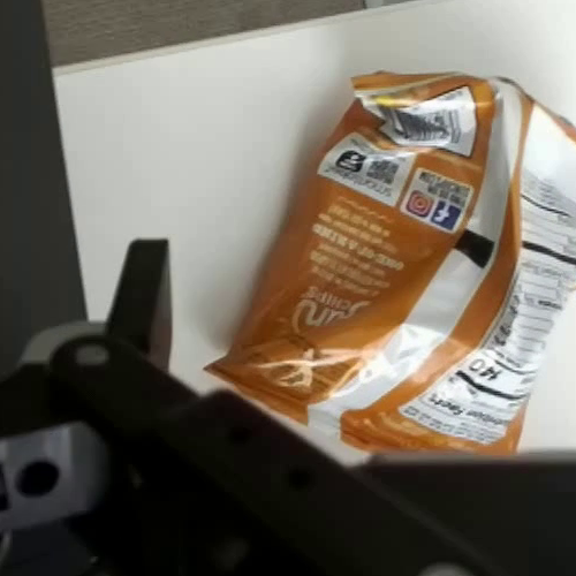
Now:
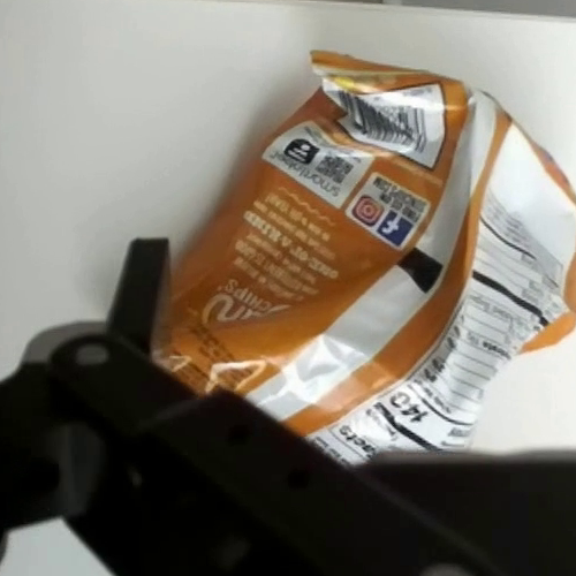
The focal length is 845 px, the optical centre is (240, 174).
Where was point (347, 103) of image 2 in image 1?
[386, 114]
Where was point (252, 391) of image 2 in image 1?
[350, 380]
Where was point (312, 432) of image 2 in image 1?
[405, 403]
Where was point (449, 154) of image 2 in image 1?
[484, 142]
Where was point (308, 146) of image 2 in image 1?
[357, 156]
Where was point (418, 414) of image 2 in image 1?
[494, 373]
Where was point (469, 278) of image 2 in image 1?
[519, 248]
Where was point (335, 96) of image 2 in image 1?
[375, 109]
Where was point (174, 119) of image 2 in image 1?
[234, 153]
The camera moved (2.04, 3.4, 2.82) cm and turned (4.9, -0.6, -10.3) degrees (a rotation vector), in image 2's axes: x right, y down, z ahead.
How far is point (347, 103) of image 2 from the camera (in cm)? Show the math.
Same point in image 1: (386, 114)
Lens distortion: small
Corrected for the turn = (386, 114) rotated by (-4.9, 0.6, 10.3) degrees = (397, 214)
Disparity in y = 214 - 103 = 111 px
Pixels from centre = 214 - 174 = 40 px
Depth = (focal length * move down - pixels from centre * move ahead) / disparity = (845 * 3.4 - 40 * 2.82) / 111 = (2873 - 112.8) / 111 = 2760.2 / 111 = 24.9 cm
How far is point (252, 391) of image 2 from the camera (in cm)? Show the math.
Same point in image 1: (350, 380)
Lens distortion: small
Corrected for the turn = (350, 380) rotated by (-4.9, 0.6, 10.3) degrees = (316, 476)
Disparity in y = 476 - 391 = 85 px
Pixels from centre = 476 - 174 = 302 px
Depth = (focal length * move down - pixels from centre * move ahead) / disparity = (845 * 3.4 - 302 * 2.82) / 85 = (2873 - 851.64) / 85 = 2021.36 / 85 = 23.8 cm
